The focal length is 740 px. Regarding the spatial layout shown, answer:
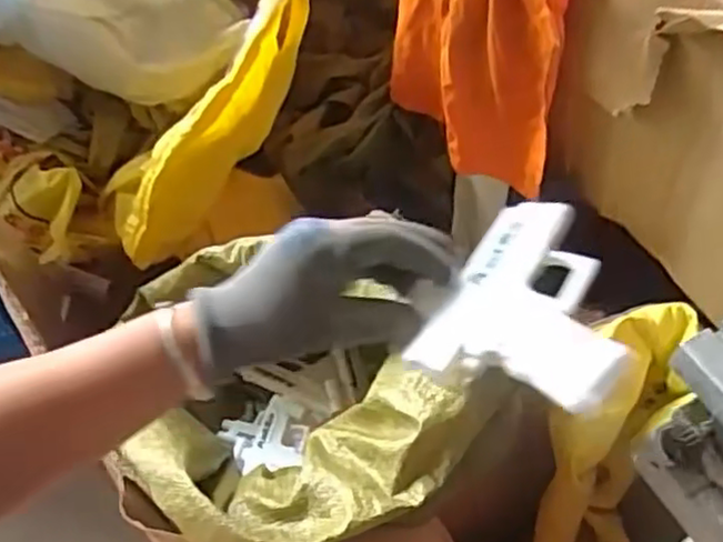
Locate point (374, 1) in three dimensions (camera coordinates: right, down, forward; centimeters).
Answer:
(2.3, -39.6, 121.2)

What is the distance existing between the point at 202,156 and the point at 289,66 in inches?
6.44

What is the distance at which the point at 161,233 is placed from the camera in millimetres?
1072

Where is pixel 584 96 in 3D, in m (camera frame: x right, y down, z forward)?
(0.255, -0.190, 0.877)

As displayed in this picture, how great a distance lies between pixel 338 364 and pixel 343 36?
0.555m

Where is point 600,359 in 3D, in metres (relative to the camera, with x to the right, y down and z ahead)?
(0.120, 0.046, 0.362)

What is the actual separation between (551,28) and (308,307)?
565 mm

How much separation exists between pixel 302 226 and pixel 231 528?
11.34 inches

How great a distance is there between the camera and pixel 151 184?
993 mm

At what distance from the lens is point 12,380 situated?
1.337 ft

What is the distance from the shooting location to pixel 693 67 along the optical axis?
28.04 inches

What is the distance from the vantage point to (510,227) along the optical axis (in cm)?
44.8

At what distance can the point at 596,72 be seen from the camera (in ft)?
2.722

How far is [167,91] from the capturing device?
3.651ft

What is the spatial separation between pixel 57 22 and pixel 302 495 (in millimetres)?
746

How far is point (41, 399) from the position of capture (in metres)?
0.399

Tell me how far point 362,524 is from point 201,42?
32.03 inches

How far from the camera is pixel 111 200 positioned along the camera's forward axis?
1.097 meters
